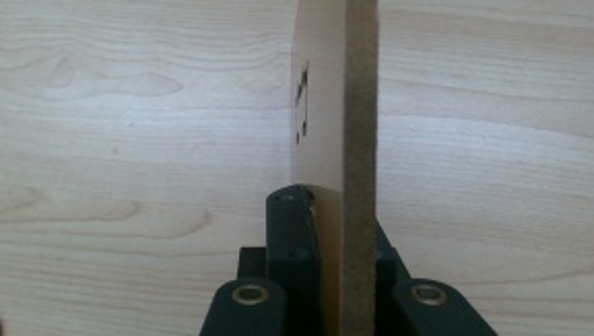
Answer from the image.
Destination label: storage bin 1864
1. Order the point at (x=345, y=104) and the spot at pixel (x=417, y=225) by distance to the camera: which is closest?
point at (x=345, y=104)
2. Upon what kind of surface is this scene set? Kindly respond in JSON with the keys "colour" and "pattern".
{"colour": "light beige", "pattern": "wood grain"}
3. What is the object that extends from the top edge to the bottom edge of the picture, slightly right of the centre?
It is a thin, flat board seen edge-on, with a brown edge.
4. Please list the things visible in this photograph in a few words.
Black gripper, thin upright board, wood-grain surface
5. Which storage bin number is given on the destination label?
Bin 1864
